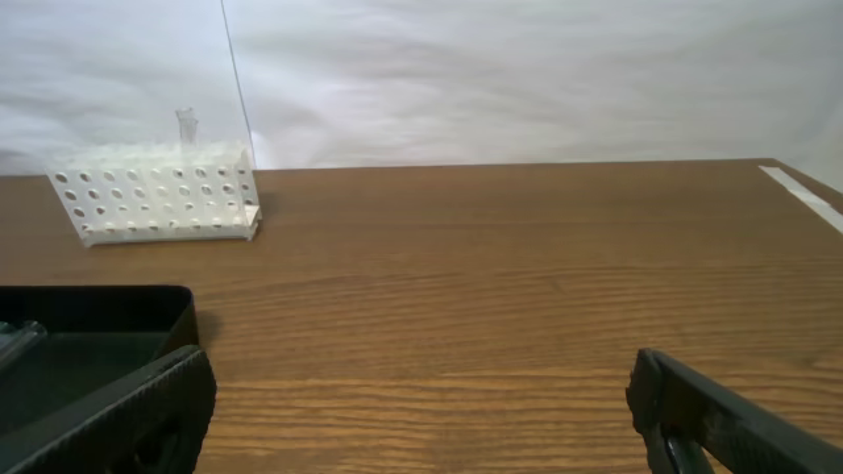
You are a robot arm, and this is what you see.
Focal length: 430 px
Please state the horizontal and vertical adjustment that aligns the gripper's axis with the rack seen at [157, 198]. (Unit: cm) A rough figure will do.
Go 28 centimetres to the left and 10 centimetres down.

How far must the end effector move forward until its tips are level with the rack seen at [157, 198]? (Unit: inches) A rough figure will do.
Looks like 13 inches.

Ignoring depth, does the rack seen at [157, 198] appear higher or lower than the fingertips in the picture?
The rack seen at [157, 198] is higher in the picture.

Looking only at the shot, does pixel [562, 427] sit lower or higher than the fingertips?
Pixel [562, 427] is lower in the shot.

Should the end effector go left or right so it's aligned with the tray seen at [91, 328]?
Pretty sure it's left.

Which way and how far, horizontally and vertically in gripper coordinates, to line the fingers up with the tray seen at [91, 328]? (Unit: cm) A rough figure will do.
The in-plane displacement from the gripper axis to the tray seen at [91, 328] amounts to 27 centimetres to the left and 15 centimetres down.

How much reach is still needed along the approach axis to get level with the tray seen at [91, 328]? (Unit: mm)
193 millimetres ahead.

